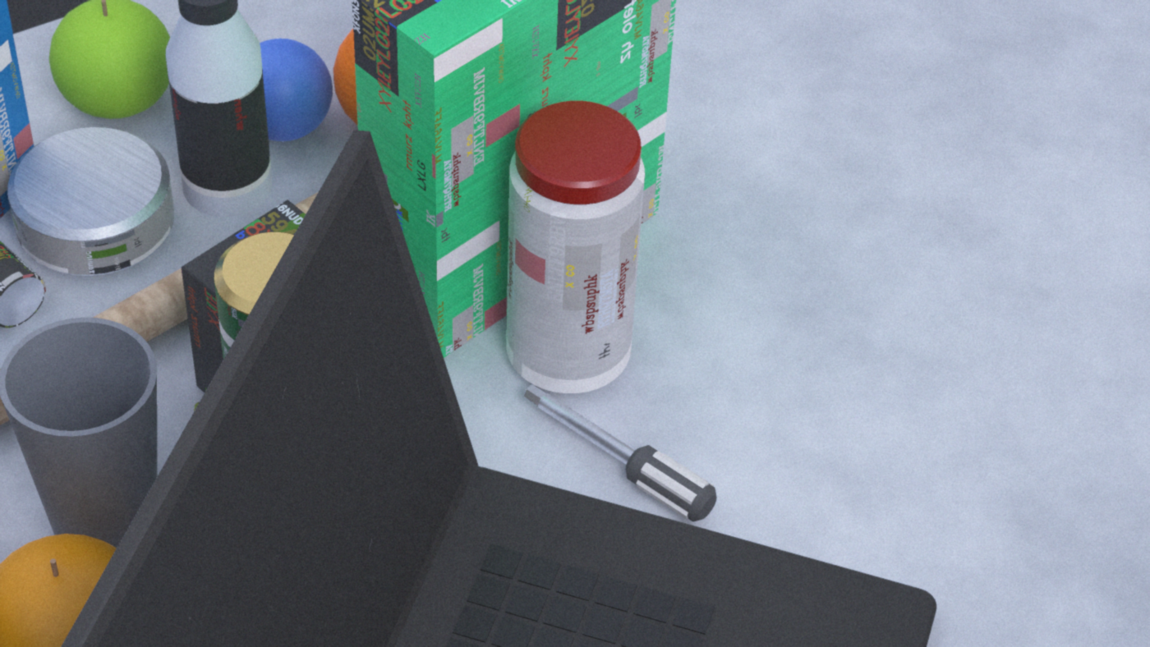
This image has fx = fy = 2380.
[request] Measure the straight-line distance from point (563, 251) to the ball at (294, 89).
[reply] 237 mm
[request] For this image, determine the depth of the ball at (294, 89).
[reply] It's roughly 1292 mm from the lens.
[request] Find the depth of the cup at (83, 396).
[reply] It's about 1121 mm away.
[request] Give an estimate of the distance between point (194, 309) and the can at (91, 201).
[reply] ~125 mm
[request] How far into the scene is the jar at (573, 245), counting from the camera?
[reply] It's 1127 mm away.
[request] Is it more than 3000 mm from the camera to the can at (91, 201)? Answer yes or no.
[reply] No.
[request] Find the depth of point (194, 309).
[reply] Point (194, 309) sits about 1159 mm away.
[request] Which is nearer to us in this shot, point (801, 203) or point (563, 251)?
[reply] I'd say point (563, 251).
